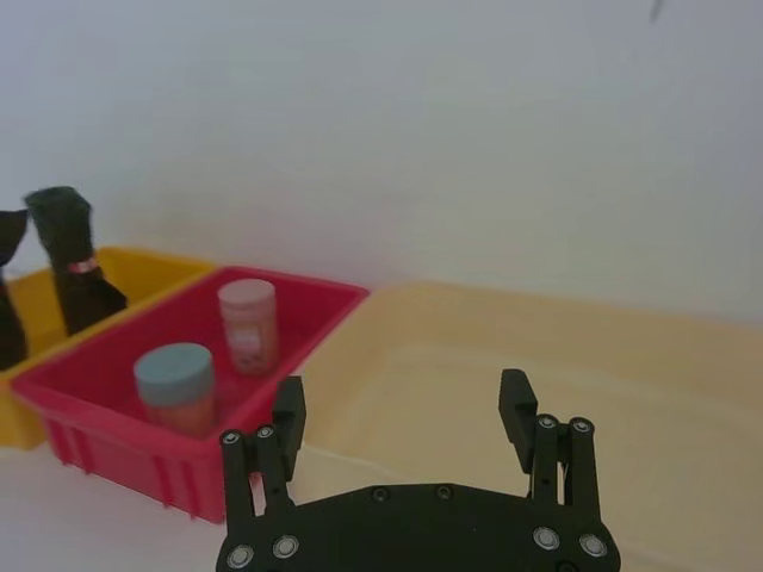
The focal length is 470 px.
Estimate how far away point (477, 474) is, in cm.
34.6
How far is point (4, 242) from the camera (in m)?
0.348
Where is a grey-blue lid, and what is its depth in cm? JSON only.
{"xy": [175, 372], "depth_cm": 30.9}
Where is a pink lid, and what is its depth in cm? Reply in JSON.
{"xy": [242, 292], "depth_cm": 42.1}
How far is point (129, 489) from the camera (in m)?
0.322
